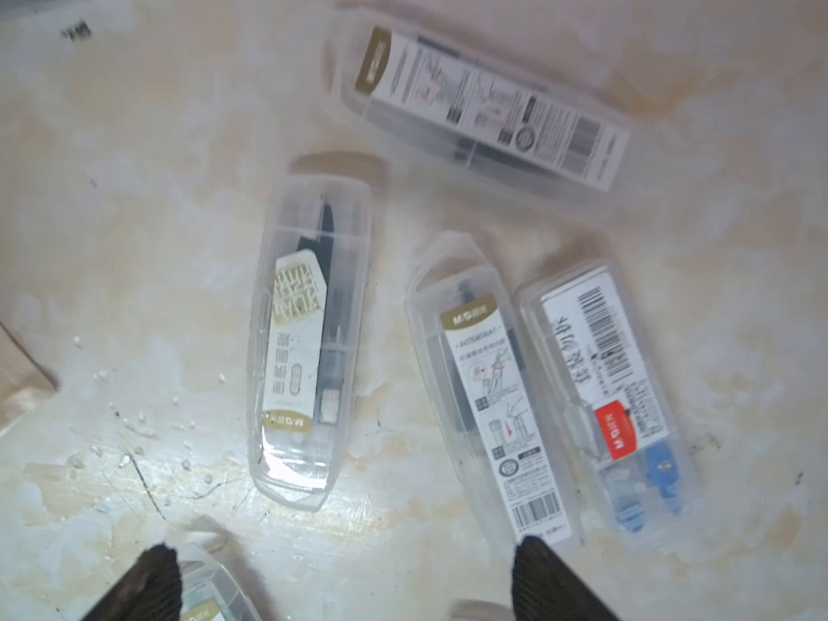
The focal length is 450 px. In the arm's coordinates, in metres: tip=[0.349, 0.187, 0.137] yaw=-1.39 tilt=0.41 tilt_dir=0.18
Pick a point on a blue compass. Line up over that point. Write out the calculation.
Blue compass: pixel (619, 406)
Spot straight below the gripper: (350, 414)
Offset right in the image ≈ 0.120 m
Offset up in the image ≈ 0.007 m
Image right, in the arm's axes = (cos(yaw), sin(yaw)) = (cos(-1.39), sin(-1.39)) = (0.180, -0.984)
Image up, in the arm's axes = (-sin(yaw), cos(yaw)) = (0.984, 0.180)
Move = offset right × image right + offset up × image up = 0.120 × (0.180, -0.984) + 0.007 × (0.984, 0.180) = (0.028, -0.117) m
Target = tip + move = (0.349, 0.187) + (0.028, -0.117) = (0.377, 0.070) m
Length of the move = √(0.028² + (-0.117)²) = 0.120 m
Lined up before moving (within 0.02 m)? 0.120 ≥ 0.02, so no
